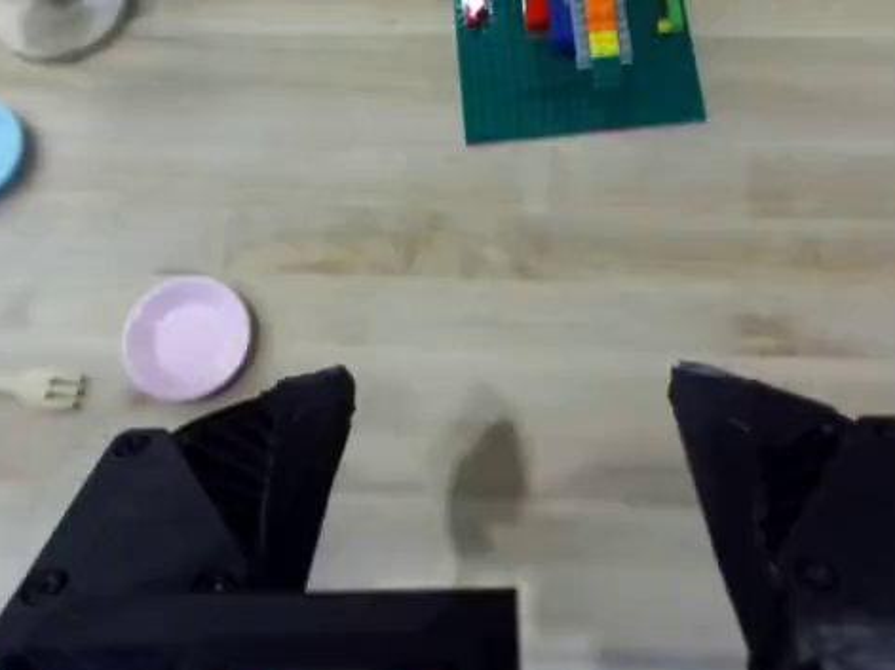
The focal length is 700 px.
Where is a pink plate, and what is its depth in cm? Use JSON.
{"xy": [187, 335], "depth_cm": 43.2}
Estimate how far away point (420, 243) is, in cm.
44.7
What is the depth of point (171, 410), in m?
0.43
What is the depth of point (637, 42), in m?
0.48
